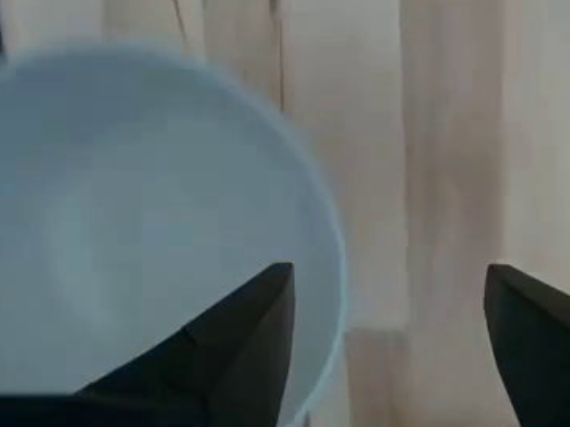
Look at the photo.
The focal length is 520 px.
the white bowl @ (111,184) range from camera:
24.8 cm
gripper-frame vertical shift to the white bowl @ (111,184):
2.2 cm down
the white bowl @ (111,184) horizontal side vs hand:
left
